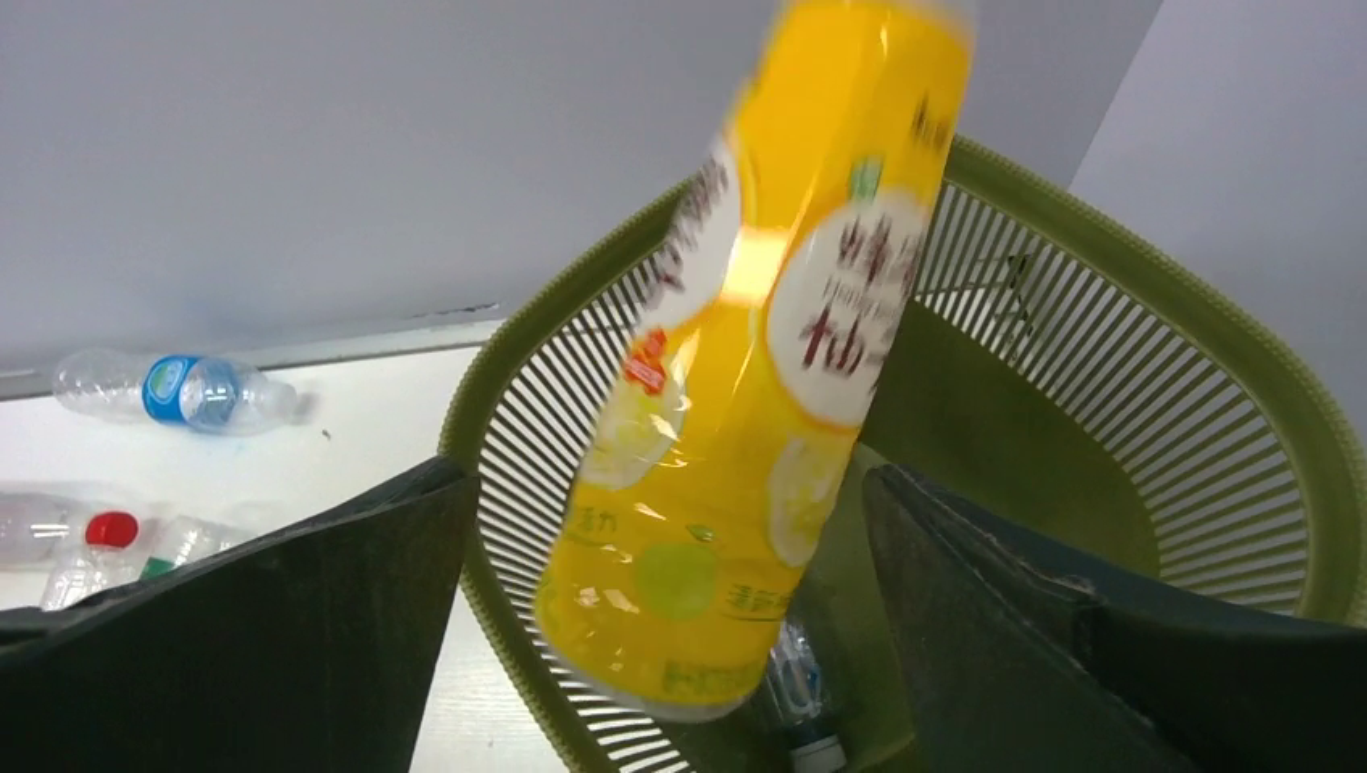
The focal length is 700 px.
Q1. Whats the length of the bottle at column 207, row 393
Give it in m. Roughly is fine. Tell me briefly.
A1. It measures roughly 0.22 m.

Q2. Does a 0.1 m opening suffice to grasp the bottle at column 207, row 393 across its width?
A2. yes

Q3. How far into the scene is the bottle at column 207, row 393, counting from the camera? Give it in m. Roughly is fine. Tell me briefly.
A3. Maybe 0.59 m.

